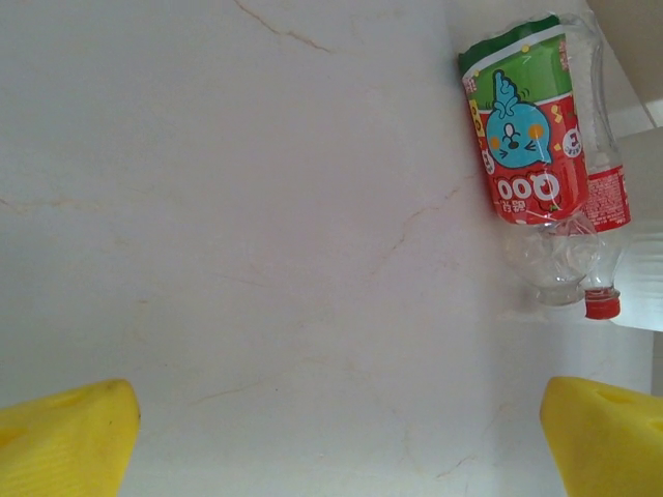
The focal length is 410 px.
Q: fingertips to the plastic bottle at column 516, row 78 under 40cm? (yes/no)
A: yes
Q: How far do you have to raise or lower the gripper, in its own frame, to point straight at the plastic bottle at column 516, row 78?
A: up by 5.9cm
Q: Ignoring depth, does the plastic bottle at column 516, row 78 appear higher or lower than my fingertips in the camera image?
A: higher
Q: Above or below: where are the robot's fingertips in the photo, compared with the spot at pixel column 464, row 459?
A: above
